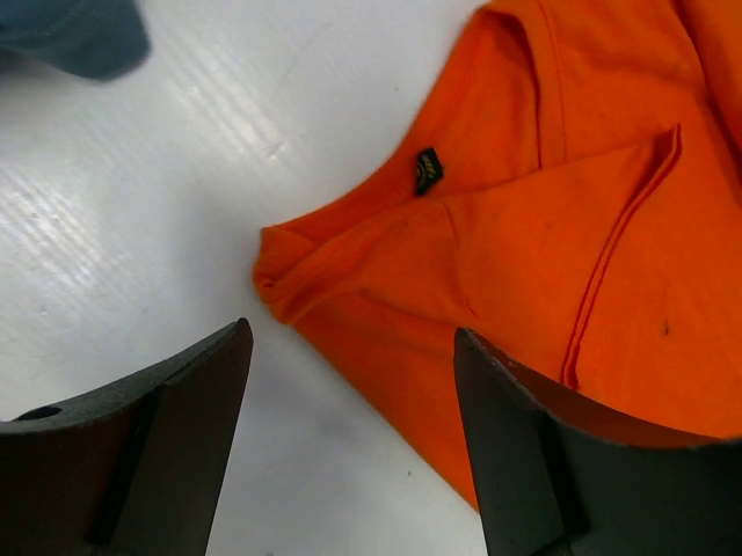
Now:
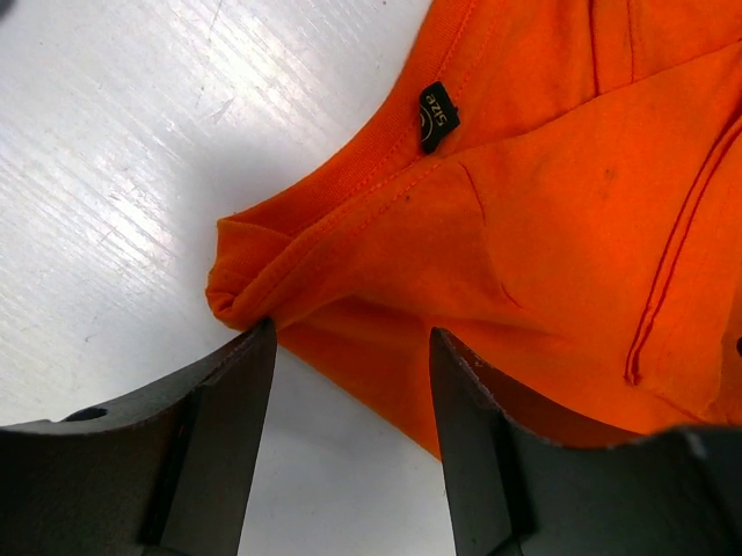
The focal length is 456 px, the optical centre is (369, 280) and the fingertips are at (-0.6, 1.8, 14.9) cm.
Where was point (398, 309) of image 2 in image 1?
[391, 308]
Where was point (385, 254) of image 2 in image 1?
[386, 264]
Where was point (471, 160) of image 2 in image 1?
[450, 203]
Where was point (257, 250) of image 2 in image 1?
[293, 250]
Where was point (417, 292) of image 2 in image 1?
[407, 296]
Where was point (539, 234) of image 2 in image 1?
[494, 264]
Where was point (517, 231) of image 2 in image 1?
[479, 259]
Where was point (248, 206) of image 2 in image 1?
[286, 220]
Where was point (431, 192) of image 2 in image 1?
[421, 222]
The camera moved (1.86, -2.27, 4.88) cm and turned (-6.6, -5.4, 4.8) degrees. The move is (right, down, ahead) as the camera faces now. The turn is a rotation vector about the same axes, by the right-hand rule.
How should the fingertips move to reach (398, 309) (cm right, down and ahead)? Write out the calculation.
Same point in image 1: (391, 308)
Lens distortion: small
With the camera's turn undone = (391, 308) rotated by (6.6, 5.4, -4.8) degrees = (434, 252)
Shift in y = 252 − 309 = -57 px
Pixels from centre = 252 − 280 = -28 px
Depth = (focal length × move down − pixels from centre × move ahead) / shift = (456 × (-2.27) − (-28) × 4.88) / (-57) = (-1035.12 − (-136.64)) / (-57) = -898.48 / (-57) = 15.8 cm
Right of the camera = (x − centre x) × depth / focal length = (398 − 369) × 15.8 / 456 = 1.0 cm
Down from the camera = (y − centre y) × depth / focal length = (309 − 280) × 15.8 / 456 = 1.0 cm
Offset = (right, down, depth) − fingertips = (1.0, 1.0, 15.8) − (-0.6, 1.8, 14.9) = (1.6, -0.8, 0.9) cm
Between the fingers? maybe
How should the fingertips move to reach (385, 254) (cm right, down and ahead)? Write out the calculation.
Same point in image 1: (386, 264)
Lens distortion: small
With the camera's turn undone = (386, 264) rotated by (6.6, 5.4, -4.8) degrees = (426, 207)
Shift in y = 207 − 254 = -47 px
Pixels from centre = 207 − 280 = -73 px
Depth = (focal length × move down − pixels from centre × move ahead) / shift = (456 × (-2.27) − (-73) × 4.88) / (-47) = (-1035.12 − (-356.24)) / (-47) = -678.88 / (-47) = 14.4 cm
Right of the camera = (x − centre x) × depth / focal length = (385 − 369) × 14.4 / 456 = 0.5 cm
Down from the camera = (y − centre y) × depth / focal length = (254 − 280) × 14.4 / 456 = -0.8 cm
Offset = (right, down, depth) − fingertips = (0.5, -0.8, 14.4) − (-0.6, 1.8, 14.9) = (1.1, -2.6, -0.5) cm
Between the fingers? no
